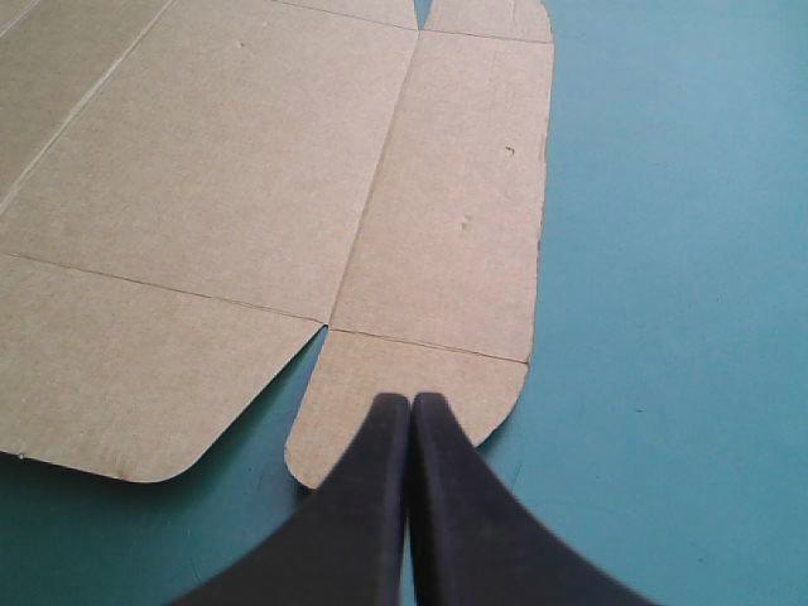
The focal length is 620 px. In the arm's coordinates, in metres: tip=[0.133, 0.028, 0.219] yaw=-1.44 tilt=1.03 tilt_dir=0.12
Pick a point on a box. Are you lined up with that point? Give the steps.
Box: at (254, 166)
Spot straight below the gripper: (392, 595)
Gap right in the image: about -0.086 m
Gap up in the image: about 0.221 m
Image right, in the arm's axes = (cos(yaw), sin(yaw)) = (cos(-1.44), sin(-1.44)) = (0.130, -0.991)
Image up, in the arm's axes = (-sin(yaw), cos(yaw)) = (0.991, 0.130)
Move = gap right * image right + gap up * image up = -0.086 * (0.130, -0.991) + 0.221 * (0.991, 0.130) = (0.208, 0.114) m
Target = tip + move = (0.133, 0.028) + (0.208, 0.114) = (0.341, 0.142) m
Length of the move = sqrt(0.208^2 + 0.114^2) = 0.237 m
Lined up (within 0.02 m)? 0.237 >= 0.02, so no
